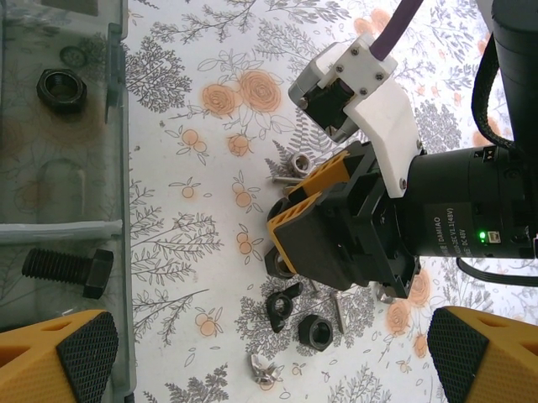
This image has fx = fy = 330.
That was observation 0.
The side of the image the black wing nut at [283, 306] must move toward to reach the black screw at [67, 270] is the left.
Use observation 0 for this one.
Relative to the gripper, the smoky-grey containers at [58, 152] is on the left.
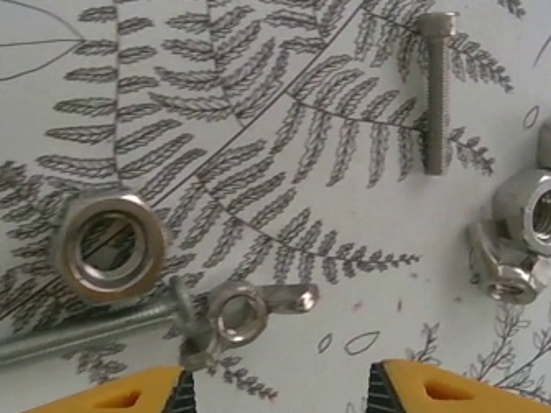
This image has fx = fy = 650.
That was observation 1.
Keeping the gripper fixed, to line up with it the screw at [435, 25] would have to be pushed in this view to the left.
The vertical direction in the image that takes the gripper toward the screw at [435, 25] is up.
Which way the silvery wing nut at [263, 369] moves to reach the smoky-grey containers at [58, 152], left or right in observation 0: left.
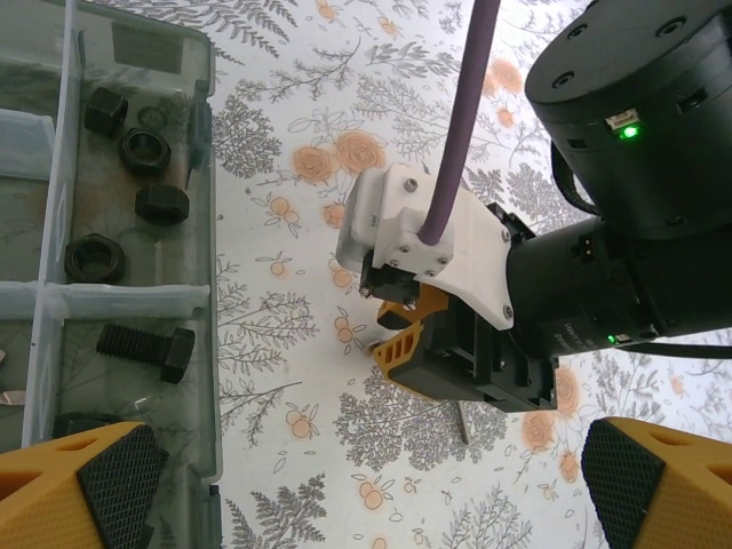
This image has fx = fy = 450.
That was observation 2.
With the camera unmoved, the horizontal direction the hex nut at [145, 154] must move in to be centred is right.
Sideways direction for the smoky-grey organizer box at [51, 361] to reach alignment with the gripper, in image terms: right.
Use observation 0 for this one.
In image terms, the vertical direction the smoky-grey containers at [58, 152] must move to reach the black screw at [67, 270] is down.
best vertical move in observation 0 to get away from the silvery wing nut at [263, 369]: up
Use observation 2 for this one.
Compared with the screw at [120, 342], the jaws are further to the right in the image.
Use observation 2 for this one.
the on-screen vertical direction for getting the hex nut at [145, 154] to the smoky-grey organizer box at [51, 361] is down
